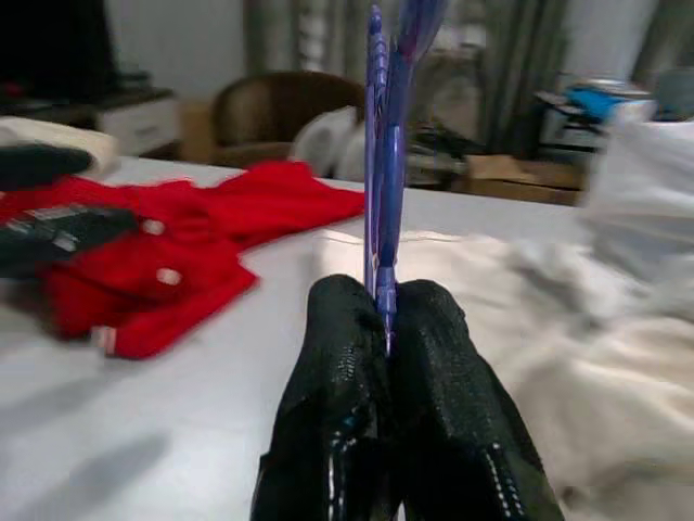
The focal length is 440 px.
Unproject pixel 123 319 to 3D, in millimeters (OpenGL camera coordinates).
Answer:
(-163, -45, -314)

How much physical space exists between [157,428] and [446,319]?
0.239 metres

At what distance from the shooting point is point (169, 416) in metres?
0.264

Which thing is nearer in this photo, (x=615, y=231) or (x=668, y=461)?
(x=668, y=461)

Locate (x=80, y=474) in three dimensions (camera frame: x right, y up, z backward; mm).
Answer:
(-140, -113, -226)

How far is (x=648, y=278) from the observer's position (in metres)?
0.246

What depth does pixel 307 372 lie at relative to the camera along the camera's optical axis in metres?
0.066

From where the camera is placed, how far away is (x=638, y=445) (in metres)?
0.153

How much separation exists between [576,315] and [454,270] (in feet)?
0.398

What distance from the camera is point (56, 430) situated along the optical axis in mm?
250

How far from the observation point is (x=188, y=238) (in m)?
0.349

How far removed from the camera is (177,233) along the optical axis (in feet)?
1.117

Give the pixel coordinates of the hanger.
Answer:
[389,129]

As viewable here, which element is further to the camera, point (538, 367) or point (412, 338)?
point (538, 367)

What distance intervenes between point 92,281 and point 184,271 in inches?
2.52

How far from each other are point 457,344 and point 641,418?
0.130m

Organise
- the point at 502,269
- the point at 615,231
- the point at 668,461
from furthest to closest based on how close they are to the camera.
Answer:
the point at 502,269 → the point at 615,231 → the point at 668,461

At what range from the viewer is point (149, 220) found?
331mm
